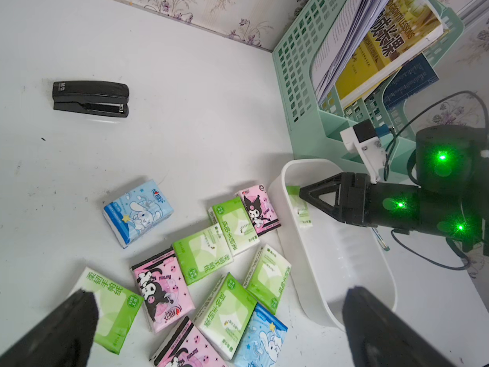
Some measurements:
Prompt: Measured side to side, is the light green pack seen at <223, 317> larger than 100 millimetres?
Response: No

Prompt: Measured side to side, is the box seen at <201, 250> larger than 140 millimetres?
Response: No

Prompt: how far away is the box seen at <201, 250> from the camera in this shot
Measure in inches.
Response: Approx. 13.8 inches

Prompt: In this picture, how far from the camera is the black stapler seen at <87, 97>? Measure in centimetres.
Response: Approx. 37.9 centimetres

